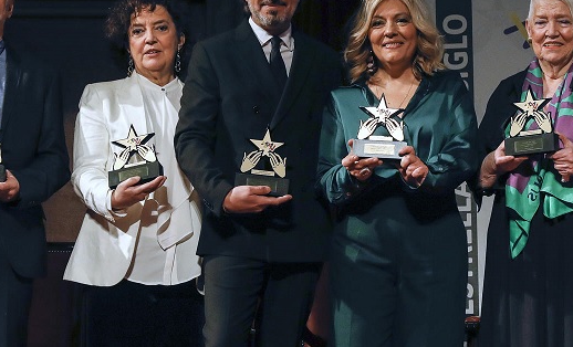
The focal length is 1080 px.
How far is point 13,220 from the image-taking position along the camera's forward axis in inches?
136

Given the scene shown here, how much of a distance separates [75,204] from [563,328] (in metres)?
2.97

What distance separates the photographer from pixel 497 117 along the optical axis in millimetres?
3438

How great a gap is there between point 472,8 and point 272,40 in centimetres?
158

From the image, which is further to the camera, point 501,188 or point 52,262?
point 52,262

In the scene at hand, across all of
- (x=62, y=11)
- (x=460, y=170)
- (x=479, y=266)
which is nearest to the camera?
(x=460, y=170)

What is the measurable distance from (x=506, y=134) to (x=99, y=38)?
2885mm

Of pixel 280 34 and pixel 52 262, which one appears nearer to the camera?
pixel 280 34

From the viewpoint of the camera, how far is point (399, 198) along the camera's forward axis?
334 centimetres

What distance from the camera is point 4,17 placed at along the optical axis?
3657mm

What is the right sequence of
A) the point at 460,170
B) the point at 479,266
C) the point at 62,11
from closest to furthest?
the point at 460,170 < the point at 479,266 < the point at 62,11

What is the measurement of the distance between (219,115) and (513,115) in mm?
917

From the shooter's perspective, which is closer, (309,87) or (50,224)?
(309,87)

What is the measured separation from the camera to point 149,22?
364 cm

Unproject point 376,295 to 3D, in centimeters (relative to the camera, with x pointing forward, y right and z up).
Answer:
(331, 28, -38)

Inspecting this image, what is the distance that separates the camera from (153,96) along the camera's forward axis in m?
3.63

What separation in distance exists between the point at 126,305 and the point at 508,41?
7.28 ft

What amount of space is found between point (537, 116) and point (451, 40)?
1701mm

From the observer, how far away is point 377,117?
10.6 ft

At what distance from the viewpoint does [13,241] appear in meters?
3.44

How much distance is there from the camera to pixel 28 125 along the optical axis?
141 inches

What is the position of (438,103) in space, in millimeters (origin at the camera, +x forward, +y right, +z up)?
(3401, 478, 221)

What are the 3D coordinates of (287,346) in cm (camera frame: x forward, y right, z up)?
(335, 0, -54)
